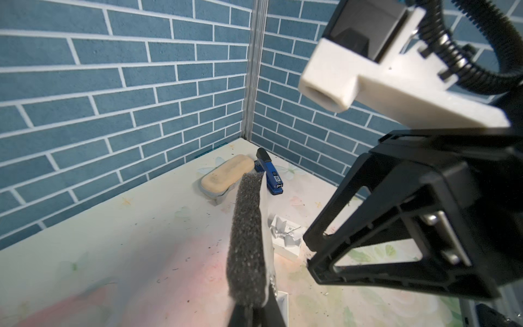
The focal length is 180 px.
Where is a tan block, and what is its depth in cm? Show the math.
Pixel: (227, 176)
Endpoints: (219, 165), (233, 184)
Size in the image = √((233 − 219)² + (184 − 165)²) = 24 px
Actual size ≈ 6.6 cm
Depth = focal length × actual size / size in the image = 180 × 6.6 / 24 = 49.5 cm
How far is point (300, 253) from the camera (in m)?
0.392
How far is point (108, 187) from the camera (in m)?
0.446
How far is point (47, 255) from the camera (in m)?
0.318
